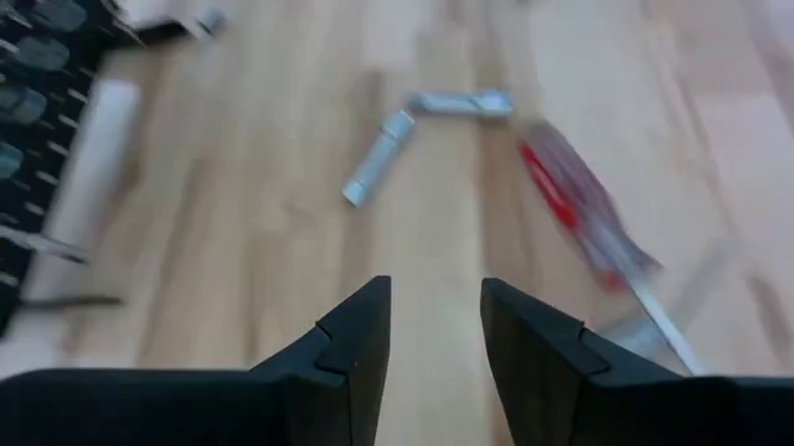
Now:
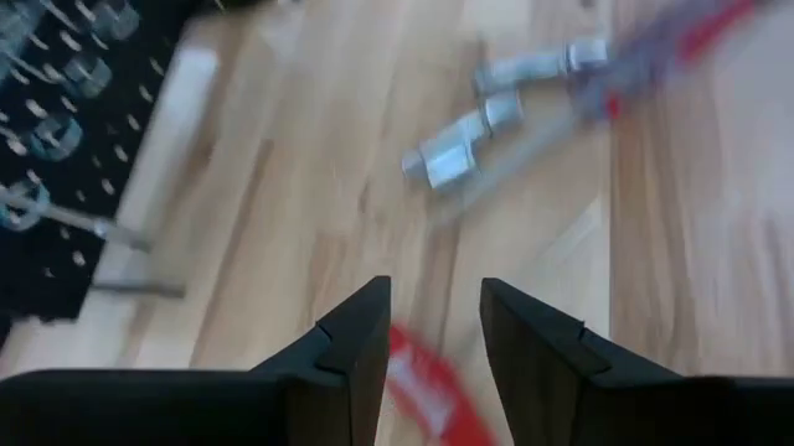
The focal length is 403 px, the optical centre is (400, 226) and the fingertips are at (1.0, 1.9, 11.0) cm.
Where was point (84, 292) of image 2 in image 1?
[14, 309]
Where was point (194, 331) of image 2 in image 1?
[135, 339]
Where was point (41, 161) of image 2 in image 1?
out of view
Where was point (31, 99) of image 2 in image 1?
out of view
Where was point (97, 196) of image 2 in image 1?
[24, 216]
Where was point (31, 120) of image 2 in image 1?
out of view
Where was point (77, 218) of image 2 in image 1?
[10, 231]
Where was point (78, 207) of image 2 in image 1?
[8, 226]
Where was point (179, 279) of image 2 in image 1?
[115, 291]
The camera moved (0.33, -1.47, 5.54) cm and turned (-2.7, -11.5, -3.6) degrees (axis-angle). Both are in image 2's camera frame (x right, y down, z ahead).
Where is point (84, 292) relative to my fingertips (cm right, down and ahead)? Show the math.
Same point in image 1: (14, 309)
Lens distortion: small
Corrected for the turn = (14, 309) rotated by (2.7, 11.5, 3.6) degrees = (144, 260)
Disparity in x = 144 - 84 = 60 px
Pixels from centre = 144 - 400 = -256 px
Depth = (focal length * move right - pixels from centre * move ahead) / disparity = (403 * 0.33 - (-256) * 5.54) / 60 = (132.99 - (-1418.24)) / 60 = 1551.23 / 60 = 25.9 cm
Right of the camera ~ -20.6 cm
Down from the camera ~ 4.3 cm
Offset = (right, down, depth) - fingertips = (-20.6, 4.3, 25.9) - (1.0, 1.9, 11.0) = (-21.6, 2.4, 14.9) cm
If I closed now, would that point be between the fingertips? no
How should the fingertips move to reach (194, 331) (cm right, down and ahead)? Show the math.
Same point in image 1: (135, 339)
Lens distortion: small
Corrected for the turn = (135, 339) rotated by (2.7, 11.5, 3.6) degrees = (236, 296)
Disparity in x = 236 - 194 = 42 px
Pixels from centre = 236 - 400 = -164 px
Depth = (focal length * move right - pixels from centre * move ahead) / disparity = (403 * 0.33 - (-164) * 5.54) / 42 = (132.99 - (-908.56)) / 42 = 1041.55 / 42 = 24.8 cm
Right of the camera = (x - centre x) * depth / focal length = (194 - 400) * 24.8 / 403 = -12.7 cm
Down from the camera = (y - centre y) * depth / focal length = (331 - 226) * 24.8 / 403 = 6.5 cm
Offset = (right, down, depth) - fingertips = (-12.7, 6.5, 24.8) - (1.0, 1.9, 11.0) = (-13.7, 4.6, 13.8) cm
If I closed now, would that point be between the fingertips? no
